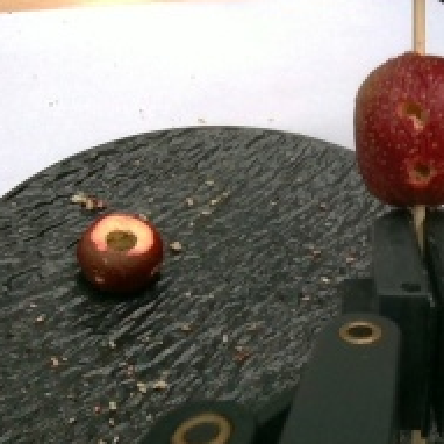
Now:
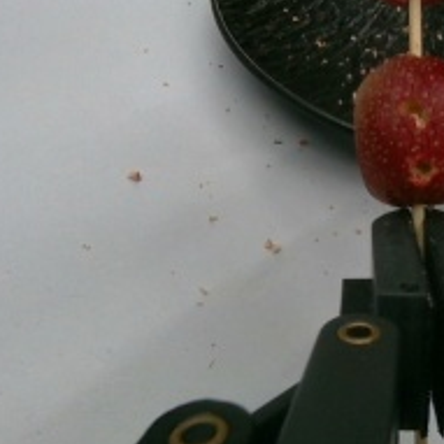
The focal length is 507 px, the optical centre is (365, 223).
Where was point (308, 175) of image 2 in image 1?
out of view
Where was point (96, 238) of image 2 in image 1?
out of view
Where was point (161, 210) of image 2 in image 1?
out of view
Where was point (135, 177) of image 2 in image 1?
out of view
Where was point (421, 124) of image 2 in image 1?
moved
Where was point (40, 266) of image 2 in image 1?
out of view
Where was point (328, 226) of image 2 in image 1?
out of view
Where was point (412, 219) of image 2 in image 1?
on the gripper
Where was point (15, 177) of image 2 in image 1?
out of view
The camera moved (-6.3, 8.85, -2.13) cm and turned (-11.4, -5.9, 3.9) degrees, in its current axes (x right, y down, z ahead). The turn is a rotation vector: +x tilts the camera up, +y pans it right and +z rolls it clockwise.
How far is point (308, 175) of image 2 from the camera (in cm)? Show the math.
Same point in image 1: out of view, so can't triangulate
Depth ≈ 17.8 cm
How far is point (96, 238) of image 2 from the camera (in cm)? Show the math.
Same point in image 1: out of view, so can't triangulate
Depth ≈ 15.5 cm
